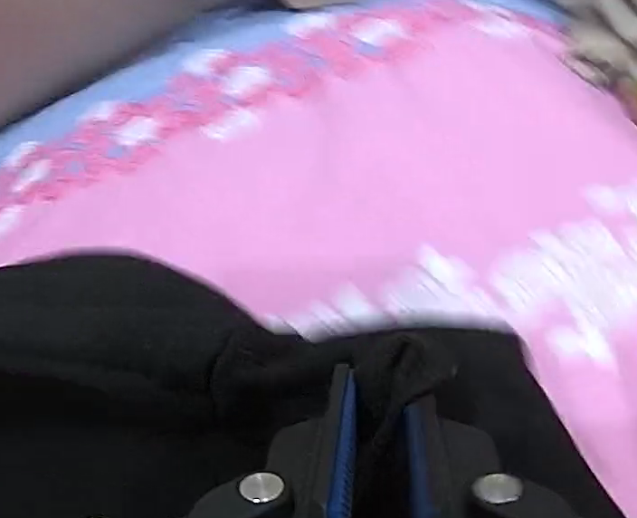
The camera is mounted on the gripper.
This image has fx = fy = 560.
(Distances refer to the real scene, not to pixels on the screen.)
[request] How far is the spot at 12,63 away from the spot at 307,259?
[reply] 377mm.
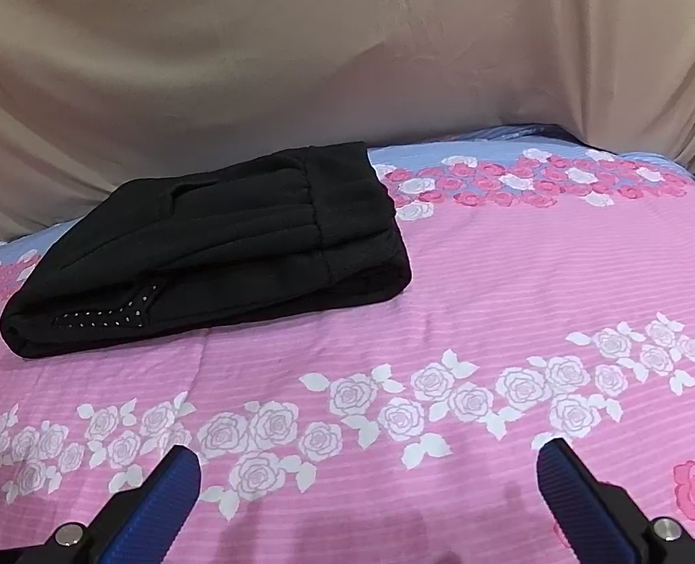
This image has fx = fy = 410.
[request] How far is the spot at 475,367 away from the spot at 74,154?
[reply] 544mm.
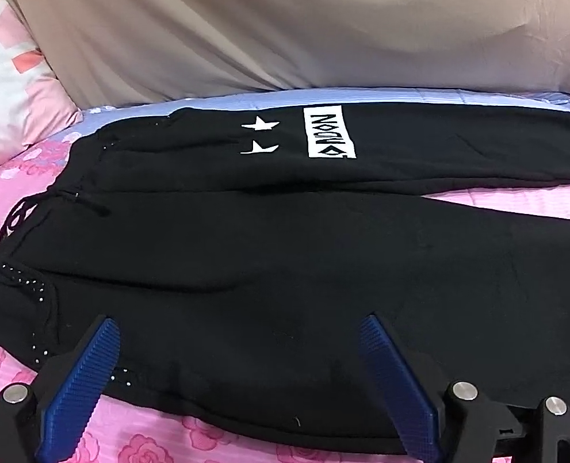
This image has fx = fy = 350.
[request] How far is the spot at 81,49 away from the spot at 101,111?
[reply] 138mm.
